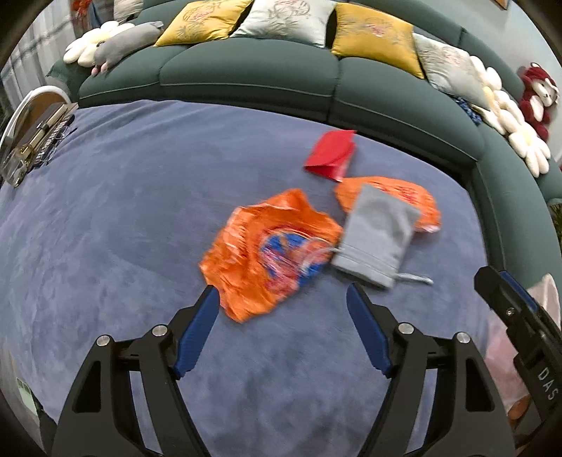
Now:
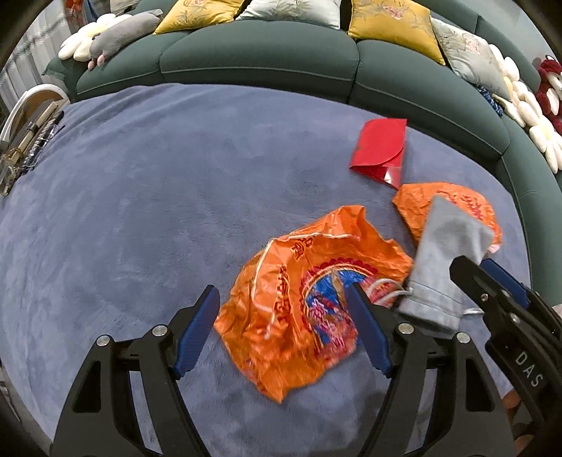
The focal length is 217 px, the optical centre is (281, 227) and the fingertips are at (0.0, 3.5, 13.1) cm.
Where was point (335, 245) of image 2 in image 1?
[283, 215]
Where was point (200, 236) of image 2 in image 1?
[192, 211]
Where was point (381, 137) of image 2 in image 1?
[331, 144]
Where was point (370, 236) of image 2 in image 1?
[307, 210]
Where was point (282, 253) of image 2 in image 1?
[245, 216]
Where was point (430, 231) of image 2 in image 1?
[357, 208]
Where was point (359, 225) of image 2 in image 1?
[300, 202]
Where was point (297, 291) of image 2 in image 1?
[254, 240]
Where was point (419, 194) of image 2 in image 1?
[354, 184]
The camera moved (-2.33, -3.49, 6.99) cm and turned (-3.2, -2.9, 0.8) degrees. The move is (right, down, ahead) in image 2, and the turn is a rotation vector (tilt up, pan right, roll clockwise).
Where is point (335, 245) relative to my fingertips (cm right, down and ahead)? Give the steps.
Same point in image 1: (283, 215)
Lens distortion: small
With the camera's turn undone = (283, 215) rotated by (3.2, 2.9, -0.8) degrees = (294, 203)
Parallax in y = 203 - 245 = -42 px
Pixels from centre = 203 - 227 = -24 px
Depth = (focal length * move down - pixels from centre * move ahead) / parallax = (217 * (-3.49) - (-24) * 6.99) / (-42) = (-757.33 - (-167.76)) / (-42) = -589.57 / (-42) = 14.0 cm
Right of the camera = (x - centre x) * depth / focal length = (335 - 281) * 14.0 / 217 = 3.5 cm
Down from the camera = (y - centre y) * depth / focal length = (245 - 227) * 14.0 / 217 = 1.2 cm
Offset = (right, down, depth) - fingertips = (3.5, 1.2, 14.0) - (0.0, 3.5, 13.1) = (3.5, -2.3, 0.9) cm
Would the fingertips close on that exact spot? no
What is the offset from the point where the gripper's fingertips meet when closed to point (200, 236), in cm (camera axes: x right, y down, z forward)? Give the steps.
Same point in image 1: (192, 211)
Lens distortion: small
With the camera's turn undone = (192, 211) rotated by (3.2, 2.9, -0.8) degrees = (204, 200)
Parallax in y = 200 - 236 = -36 px
Pixels from centre = 200 - 227 = -27 px
Depth = (focal length * move down - pixels from centre * move ahead) / parallax = (217 * (-3.49) - (-27) * 6.99) / (-36) = (-757.33 - (-188.73)) / (-36) = -568.6 / (-36) = 15.8 cm
Right of the camera ≈ -6.2 cm
Down from the camera ≈ 0.6 cm
Offset = (right, down, depth) - fingertips = (-6.2, 0.6, 15.8) - (0.0, 3.5, 13.1) = (-6.2, -2.9, 2.7) cm
Would the fingertips close on that exact spot? no
